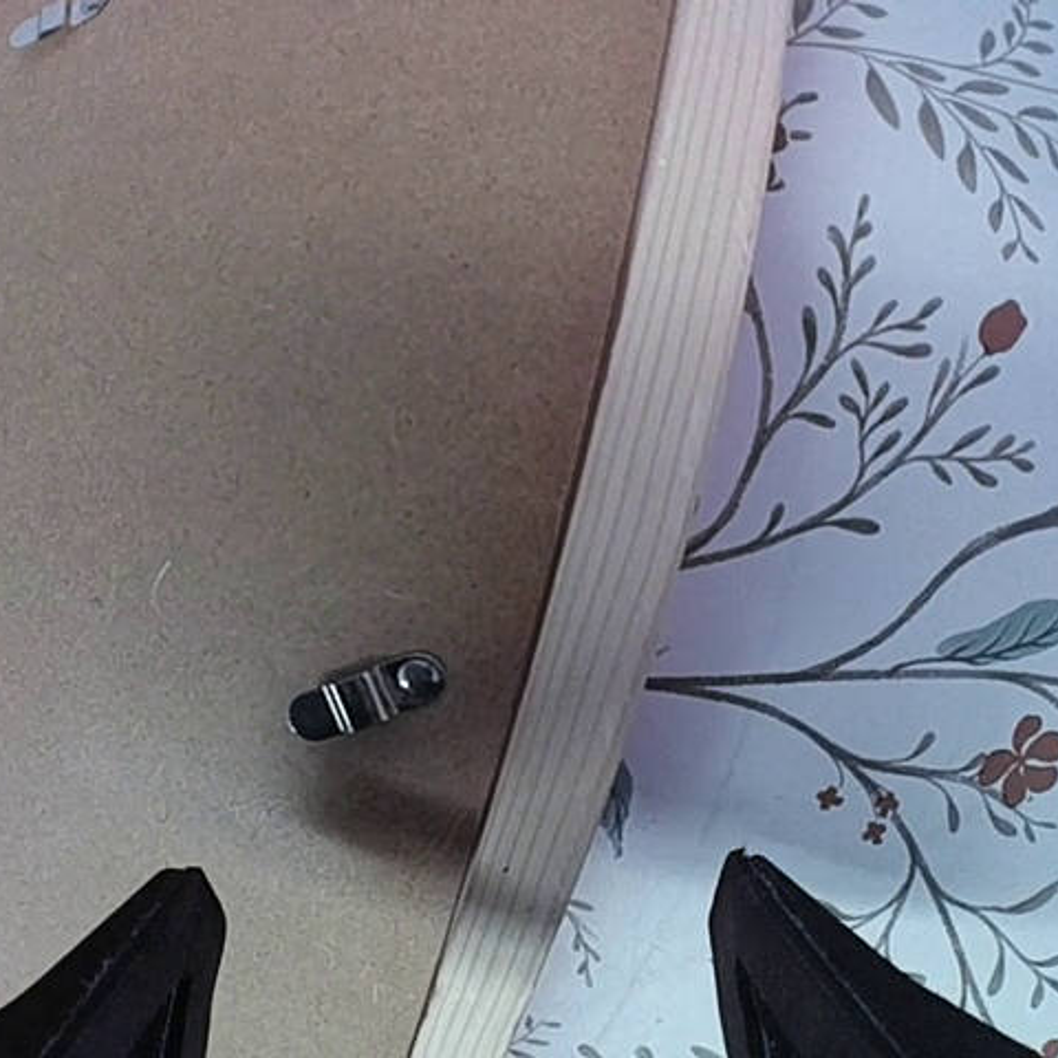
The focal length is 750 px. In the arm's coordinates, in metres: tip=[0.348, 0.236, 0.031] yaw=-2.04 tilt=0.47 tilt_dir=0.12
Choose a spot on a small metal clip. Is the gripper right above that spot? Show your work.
Small metal clip: at (362, 699)
Spot straight below the gripper: (477, 879)
Gap right in the image: about -0.019 m
Gap up in the image: about 0.026 m
Image right, in the arm's axes = (cos(yaw), sin(yaw)) = (cos(-2.04), sin(-2.04)) = (-0.452, -0.892)
Image up, in the arm's axes = (-sin(yaw), cos(yaw)) = (0.892, -0.452)
Move = gap right * image right + gap up * image up = -0.019 * (-0.452, -0.892) + 0.026 * (0.892, -0.452) = (0.032, 0.005) m
New position = tip + move = (0.348, 0.236) + (0.032, 0.005) = (0.380, 0.241) m
Distance to move = sqrt(0.032^2 + 0.005^2) = 0.032 m
Lined up (within 0.02 m)? 0.032 >= 0.02, so no
